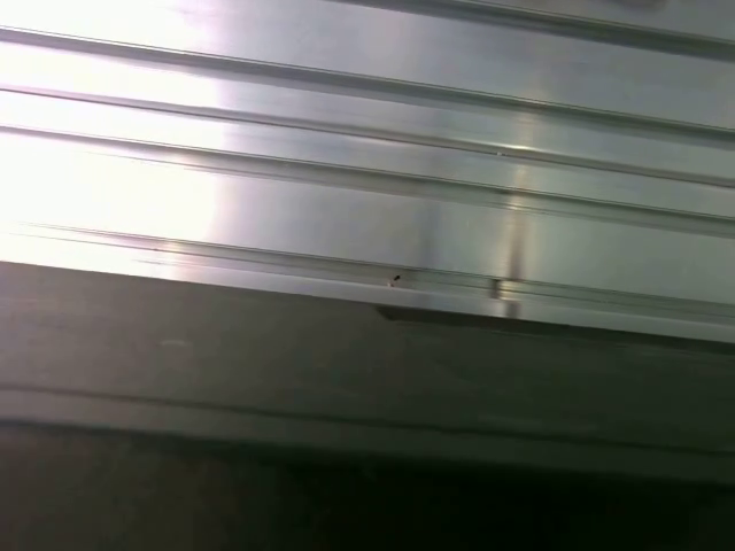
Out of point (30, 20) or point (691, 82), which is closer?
point (30, 20)

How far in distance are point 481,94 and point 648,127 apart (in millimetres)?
79

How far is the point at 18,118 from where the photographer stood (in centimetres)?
18.9

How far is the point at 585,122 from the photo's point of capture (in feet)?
0.658

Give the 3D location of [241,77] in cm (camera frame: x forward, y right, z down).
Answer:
(18.8, -5.2, -8.5)

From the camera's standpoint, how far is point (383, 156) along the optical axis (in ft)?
0.675

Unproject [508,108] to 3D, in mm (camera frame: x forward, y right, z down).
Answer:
(199, 63, -76)

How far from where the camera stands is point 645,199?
21.3 centimetres

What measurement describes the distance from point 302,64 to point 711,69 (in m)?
0.181

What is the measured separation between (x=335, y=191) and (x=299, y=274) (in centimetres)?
4.2

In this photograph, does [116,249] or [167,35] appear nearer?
[167,35]

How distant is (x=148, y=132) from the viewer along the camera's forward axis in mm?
197

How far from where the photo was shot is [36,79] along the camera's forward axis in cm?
18.6

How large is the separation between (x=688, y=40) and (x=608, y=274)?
108mm

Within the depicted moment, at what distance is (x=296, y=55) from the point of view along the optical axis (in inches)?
7.32

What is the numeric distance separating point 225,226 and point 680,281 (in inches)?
8.61

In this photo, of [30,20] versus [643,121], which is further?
[643,121]

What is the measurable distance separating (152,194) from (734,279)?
0.918ft

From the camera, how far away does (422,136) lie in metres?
0.204

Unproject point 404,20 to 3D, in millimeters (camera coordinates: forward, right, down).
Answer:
(189, 16, -110)

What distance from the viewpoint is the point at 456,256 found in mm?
214
